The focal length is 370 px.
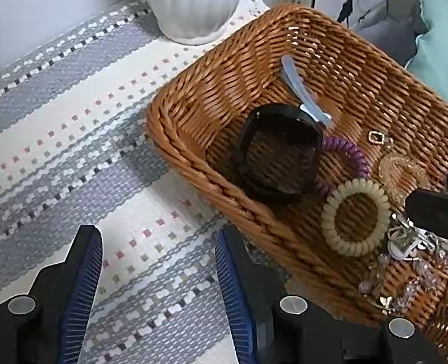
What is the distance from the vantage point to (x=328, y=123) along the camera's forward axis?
0.29 m

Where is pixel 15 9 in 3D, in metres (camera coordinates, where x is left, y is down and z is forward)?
(0.188, -0.157, 0.268)

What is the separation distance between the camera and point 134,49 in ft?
1.10

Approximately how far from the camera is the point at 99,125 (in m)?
0.30

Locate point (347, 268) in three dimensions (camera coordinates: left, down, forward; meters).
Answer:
(-0.090, 0.063, 0.250)

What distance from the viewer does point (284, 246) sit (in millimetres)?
203

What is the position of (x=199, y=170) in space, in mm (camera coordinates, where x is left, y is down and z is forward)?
(14, -7, 217)

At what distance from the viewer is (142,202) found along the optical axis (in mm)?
274

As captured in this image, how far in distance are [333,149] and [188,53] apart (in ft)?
0.55

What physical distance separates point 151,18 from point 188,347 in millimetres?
314

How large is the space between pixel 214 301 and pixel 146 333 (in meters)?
0.05

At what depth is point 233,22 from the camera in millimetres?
364

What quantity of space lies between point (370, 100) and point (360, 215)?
10.3 centimetres

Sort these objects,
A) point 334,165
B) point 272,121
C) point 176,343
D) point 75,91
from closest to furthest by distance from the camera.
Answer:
point 176,343 → point 272,121 → point 334,165 → point 75,91

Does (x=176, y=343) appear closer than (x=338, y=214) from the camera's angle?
Yes

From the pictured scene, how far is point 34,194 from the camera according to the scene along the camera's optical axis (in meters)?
0.27

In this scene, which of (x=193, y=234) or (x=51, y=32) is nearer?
(x=193, y=234)

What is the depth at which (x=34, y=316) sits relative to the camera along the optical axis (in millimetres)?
69

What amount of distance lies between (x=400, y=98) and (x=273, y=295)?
0.25 meters

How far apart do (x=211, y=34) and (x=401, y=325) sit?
325 mm

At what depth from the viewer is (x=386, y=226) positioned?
24.7 cm

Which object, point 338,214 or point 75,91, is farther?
point 75,91

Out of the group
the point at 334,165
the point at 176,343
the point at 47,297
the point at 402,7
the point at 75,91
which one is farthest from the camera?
the point at 402,7
